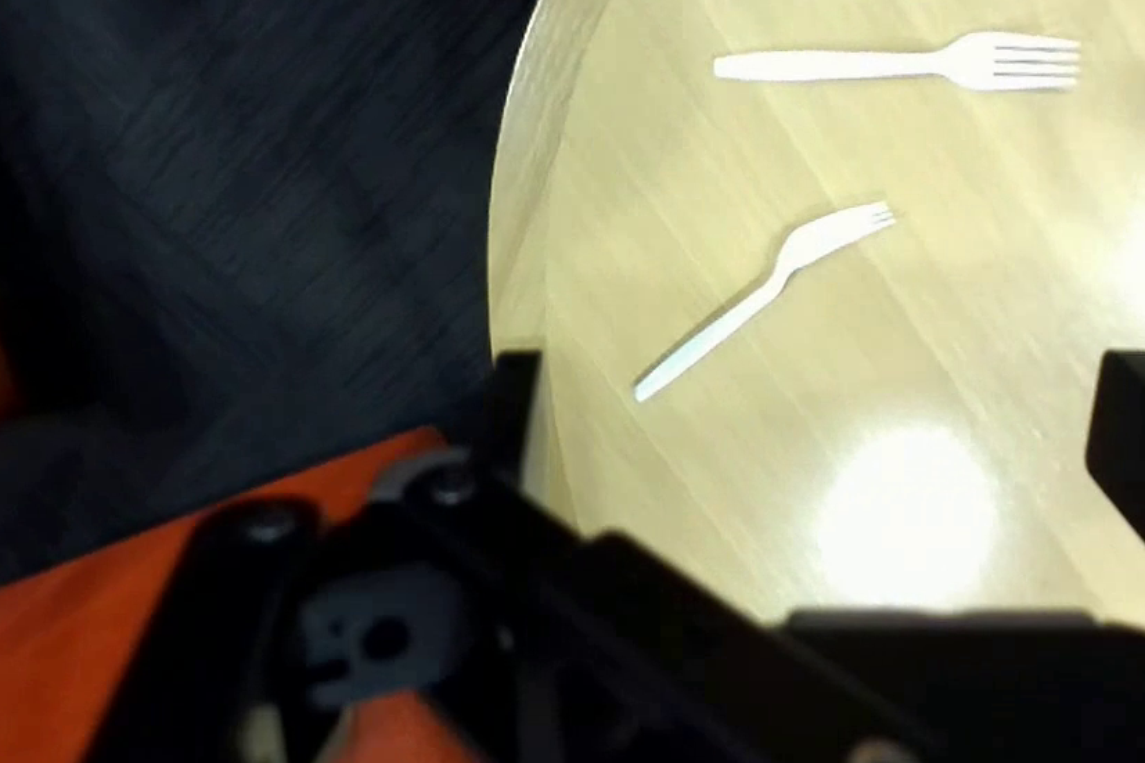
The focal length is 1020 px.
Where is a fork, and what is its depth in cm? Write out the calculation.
Position in the image: (994, 61)
Edge pixels: (715, 61), (1077, 61)
Size in pixels = 1077 - 715 = 362 px
Physical size ≈ 16.3 cm
Depth = focal length × physical size / size in pixels = 1020 × 16.3 / 362 = 45.9 cm
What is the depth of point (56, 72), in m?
1.08
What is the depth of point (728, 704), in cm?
7.6
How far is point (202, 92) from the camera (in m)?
1.07
